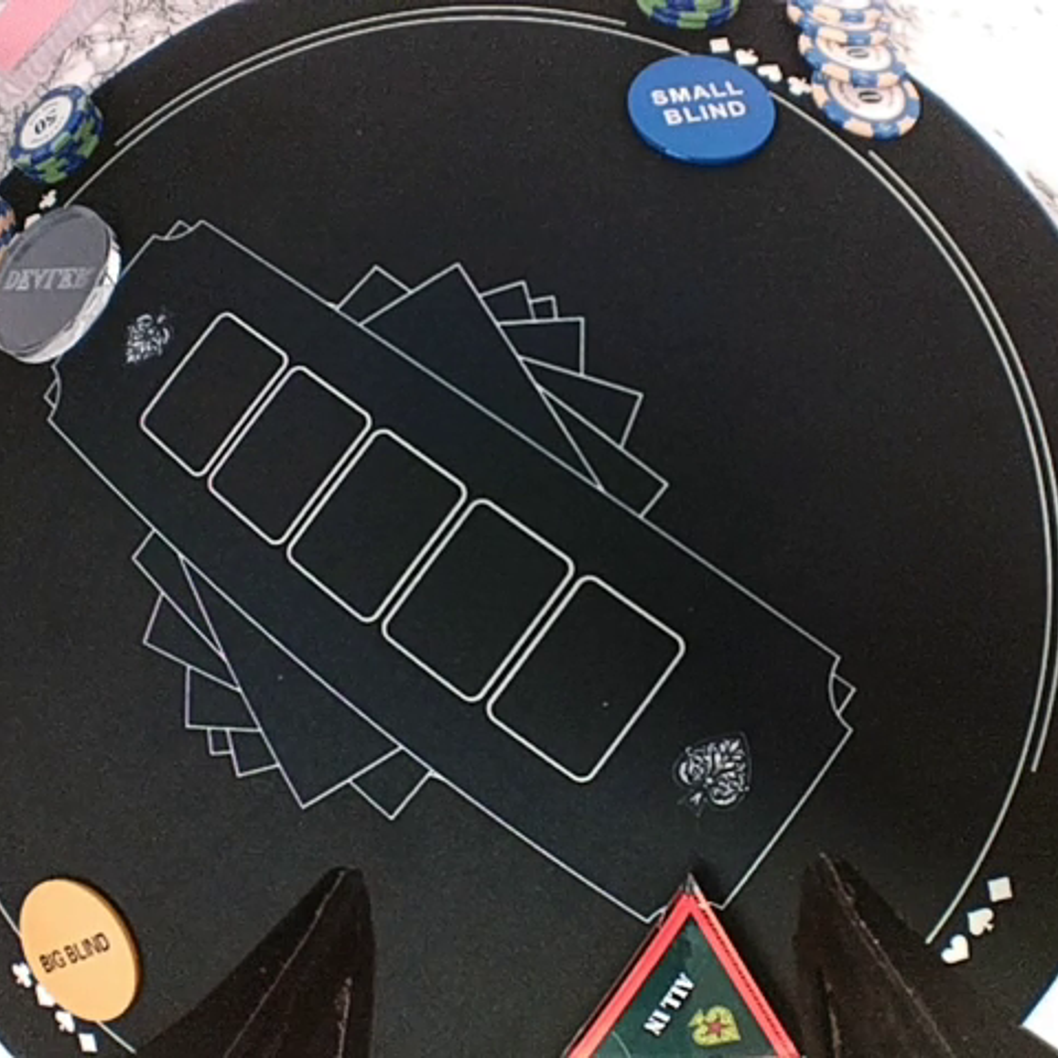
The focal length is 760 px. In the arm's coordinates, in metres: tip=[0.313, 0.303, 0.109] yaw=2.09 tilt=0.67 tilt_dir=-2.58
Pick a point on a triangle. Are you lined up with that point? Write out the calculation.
Triangle: pixel (688, 997)
Going straight down, the gripper lands at: (596, 804)
Error right in the image ≈ 0.024 m
Error up in the image ≈ -0.054 m
Image right, in the arm's axes = (cos(yaw), sin(yaw)) = (cos(2.09), sin(2.09)) = (-0.496, 0.868)
Image up, in the arm's axes = (-sin(yaw), cos(yaw)) = (-0.868, -0.496)
Move = error right * image right + error up * image up = 0.024 * (-0.496, 0.868) + (-0.054) * (-0.868, -0.496) = (0.035, 0.048) m
New position = tip + move = (0.313, 0.303) + (0.035, 0.048) = (0.348, 0.351) m
Distance to move = sqrt(0.035^2 + 0.048^2) = 0.059 m
Lined up (within 0.02 m)? 0.059 >= 0.02, so no
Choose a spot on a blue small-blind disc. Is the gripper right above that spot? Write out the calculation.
Blue small-blind disc: pixel (697, 109)
Going straight down, the gripper lands at: (596, 804)
Error right in the image ≈ 0.038 m
Error up in the image ≈ 0.211 m
Image right, in the arm's axes = (cos(yaw), sin(yaw)) = (cos(2.09), sin(2.09)) = (-0.496, 0.868)
Image up, in the arm's axes = (-sin(yaw), cos(yaw)) = (-0.868, -0.496)
Move = error right * image right + error up * image up = 0.038 * (-0.496, 0.868) + 0.211 * (-0.868, -0.496) = (-0.202, -0.072) m
New position = tip + move = (0.313, 0.303) + (-0.202, -0.072) = (0.111, 0.231) m
Distance to move = sqrt((-0.202)^2 + (-0.072)^2) = 0.214 m
Lined up (within 0.02 m)? 0.214 >= 0.02, so no
